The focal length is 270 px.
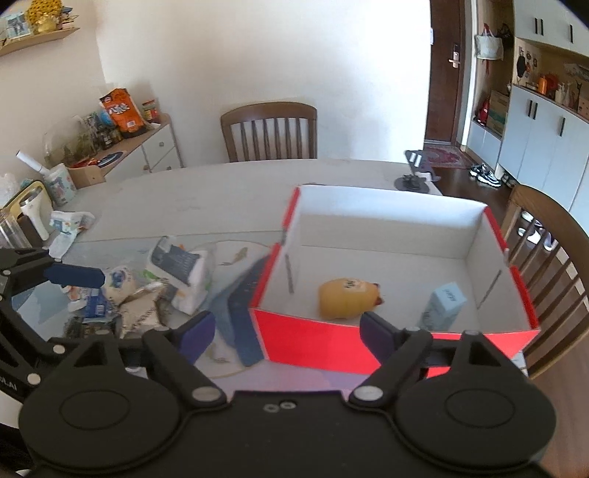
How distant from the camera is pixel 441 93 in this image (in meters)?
2.283

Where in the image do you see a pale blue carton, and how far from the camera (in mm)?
(444, 305), 249 mm

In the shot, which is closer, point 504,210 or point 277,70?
point 277,70

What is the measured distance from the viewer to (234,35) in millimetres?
926

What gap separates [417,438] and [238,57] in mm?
1355

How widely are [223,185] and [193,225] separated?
15.1 centimetres

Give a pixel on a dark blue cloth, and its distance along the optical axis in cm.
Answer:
(239, 305), 36.5 cm

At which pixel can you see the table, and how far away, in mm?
[184, 191], 623 mm

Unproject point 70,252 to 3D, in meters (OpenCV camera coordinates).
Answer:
(-0.515, 0.003, 0.491)

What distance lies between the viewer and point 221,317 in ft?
1.157

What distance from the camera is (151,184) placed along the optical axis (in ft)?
2.230

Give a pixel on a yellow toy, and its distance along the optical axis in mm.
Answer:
(346,298), 304 mm

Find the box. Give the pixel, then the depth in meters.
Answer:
(324, 342), 0.234 meters

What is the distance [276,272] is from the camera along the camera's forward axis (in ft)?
0.908

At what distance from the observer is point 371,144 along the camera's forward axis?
127.0 centimetres

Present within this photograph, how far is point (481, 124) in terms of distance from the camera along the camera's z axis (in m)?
2.066

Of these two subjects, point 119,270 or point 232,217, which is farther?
point 232,217

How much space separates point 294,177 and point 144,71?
1.111 m

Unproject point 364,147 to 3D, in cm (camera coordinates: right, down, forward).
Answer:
(38.2, -53.0, 128.2)

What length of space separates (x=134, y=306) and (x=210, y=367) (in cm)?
12.9

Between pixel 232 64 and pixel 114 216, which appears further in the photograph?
pixel 232 64

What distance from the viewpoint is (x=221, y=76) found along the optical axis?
106.5 cm
